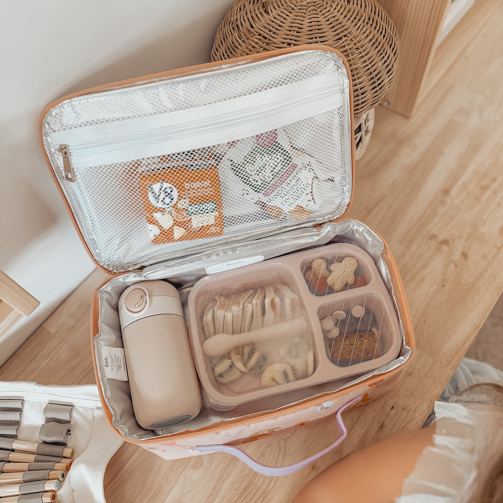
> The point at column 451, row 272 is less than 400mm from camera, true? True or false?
false
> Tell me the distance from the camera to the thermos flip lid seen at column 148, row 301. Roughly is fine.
around 665mm
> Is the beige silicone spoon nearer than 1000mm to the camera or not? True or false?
true
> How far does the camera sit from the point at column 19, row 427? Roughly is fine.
around 680mm
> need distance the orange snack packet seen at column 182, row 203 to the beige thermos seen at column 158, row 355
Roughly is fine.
around 168mm
